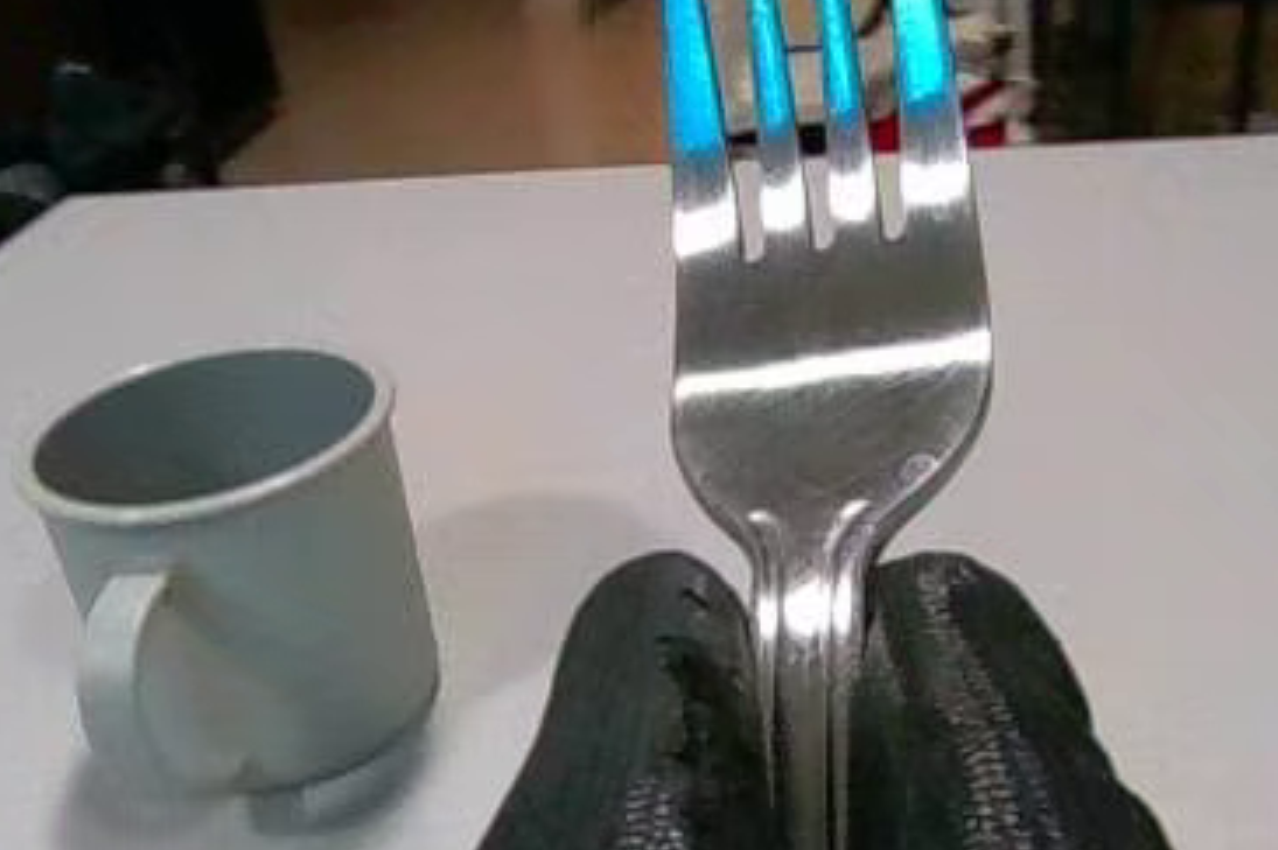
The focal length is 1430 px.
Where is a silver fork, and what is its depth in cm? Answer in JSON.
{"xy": [835, 362], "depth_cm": 11.5}
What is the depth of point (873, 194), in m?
0.122
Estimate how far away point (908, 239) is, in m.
0.120
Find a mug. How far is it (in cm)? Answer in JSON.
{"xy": [257, 634], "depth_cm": 30.0}
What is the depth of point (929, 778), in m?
0.070
